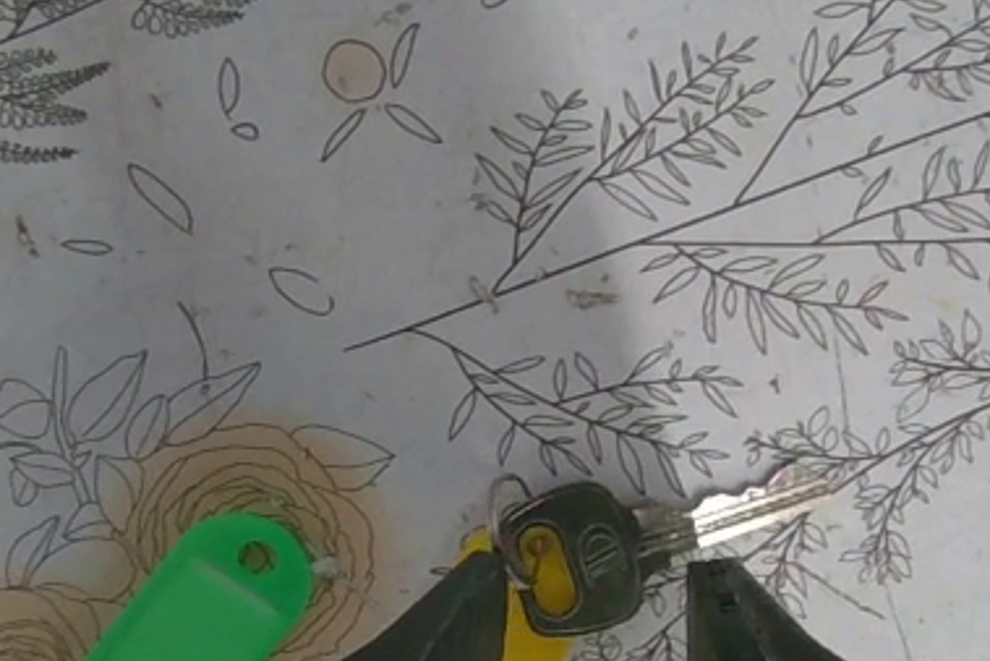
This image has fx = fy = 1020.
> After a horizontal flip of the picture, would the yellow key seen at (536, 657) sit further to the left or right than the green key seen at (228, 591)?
Left.
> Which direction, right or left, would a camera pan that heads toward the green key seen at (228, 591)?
Left.
